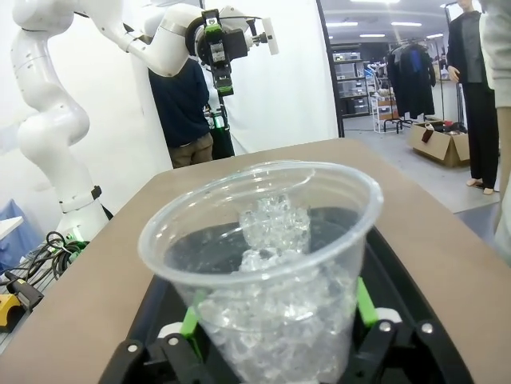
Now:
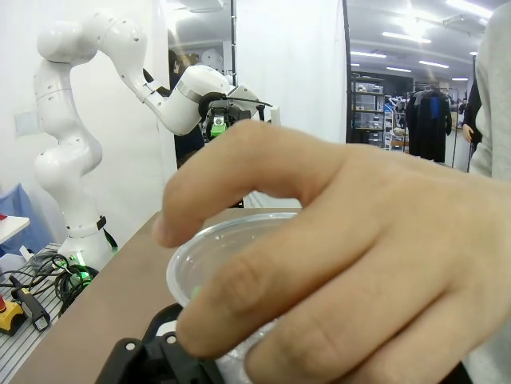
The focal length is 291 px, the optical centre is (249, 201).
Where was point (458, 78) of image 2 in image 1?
[433, 34]
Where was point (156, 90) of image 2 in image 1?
[139, 38]
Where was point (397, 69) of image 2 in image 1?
[370, 35]
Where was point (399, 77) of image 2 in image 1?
[374, 43]
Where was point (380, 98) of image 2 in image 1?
[359, 65]
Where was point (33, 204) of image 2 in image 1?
[28, 219]
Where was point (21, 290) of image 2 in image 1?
[17, 281]
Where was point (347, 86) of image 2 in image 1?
[326, 47]
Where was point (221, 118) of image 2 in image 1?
[213, 22]
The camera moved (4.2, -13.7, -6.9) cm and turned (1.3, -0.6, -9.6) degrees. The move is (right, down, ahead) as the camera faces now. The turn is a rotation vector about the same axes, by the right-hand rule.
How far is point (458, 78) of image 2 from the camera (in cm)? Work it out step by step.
In image 1: (433, 34)
Lens distortion: too large to triangulate
Depth by eye ≈ 404.2 cm
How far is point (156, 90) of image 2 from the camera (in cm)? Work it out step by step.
In image 1: (139, 38)
Lens distortion: too large to triangulate
Depth by eye ≈ 66.5 cm
